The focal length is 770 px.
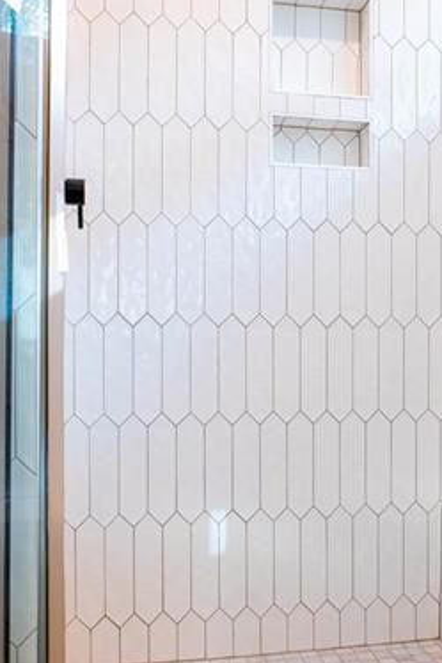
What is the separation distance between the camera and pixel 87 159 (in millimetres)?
2254

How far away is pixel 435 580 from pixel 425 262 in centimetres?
101

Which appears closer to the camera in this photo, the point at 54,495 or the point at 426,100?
the point at 54,495

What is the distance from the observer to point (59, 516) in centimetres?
141

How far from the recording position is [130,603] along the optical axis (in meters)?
2.25

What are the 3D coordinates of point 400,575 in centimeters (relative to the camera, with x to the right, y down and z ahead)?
(56, 76, 236)

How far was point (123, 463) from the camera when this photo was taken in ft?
7.43

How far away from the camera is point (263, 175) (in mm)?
2314

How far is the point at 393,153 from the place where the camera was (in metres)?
2.36

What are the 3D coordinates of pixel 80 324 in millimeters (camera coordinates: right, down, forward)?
(-390, -19, 2252)

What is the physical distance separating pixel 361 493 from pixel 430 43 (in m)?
1.41

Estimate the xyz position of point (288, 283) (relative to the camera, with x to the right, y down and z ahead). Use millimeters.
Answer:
(207, -144, 2330)

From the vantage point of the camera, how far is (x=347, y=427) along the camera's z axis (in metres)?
2.35

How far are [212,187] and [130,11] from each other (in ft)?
1.76

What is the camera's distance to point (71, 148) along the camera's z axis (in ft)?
7.36

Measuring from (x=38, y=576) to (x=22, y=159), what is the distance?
0.72 metres

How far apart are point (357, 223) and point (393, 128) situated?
1.02 feet

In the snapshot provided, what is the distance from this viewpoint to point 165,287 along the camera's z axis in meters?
2.29

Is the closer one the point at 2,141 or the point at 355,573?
the point at 2,141

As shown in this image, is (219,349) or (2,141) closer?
(2,141)

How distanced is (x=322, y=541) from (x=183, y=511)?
0.43 meters
